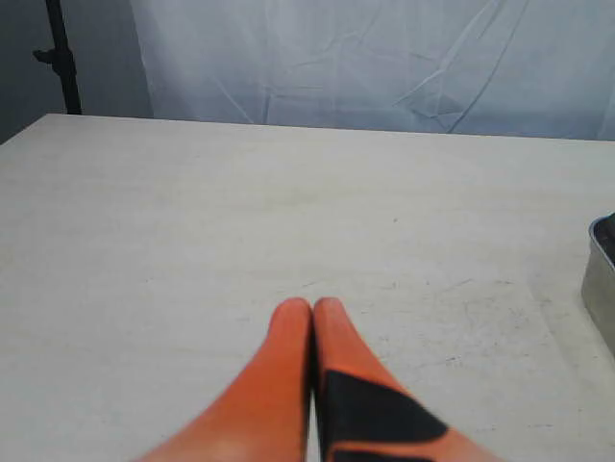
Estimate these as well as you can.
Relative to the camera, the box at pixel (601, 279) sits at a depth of thirty-five centimetres.
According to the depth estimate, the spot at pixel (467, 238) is forty-six centimetres from the camera.
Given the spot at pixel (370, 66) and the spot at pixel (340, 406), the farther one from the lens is the spot at pixel (370, 66).
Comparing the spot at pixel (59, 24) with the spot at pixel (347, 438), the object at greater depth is the spot at pixel (59, 24).
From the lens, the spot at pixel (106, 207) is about forty-nine centimetres away.
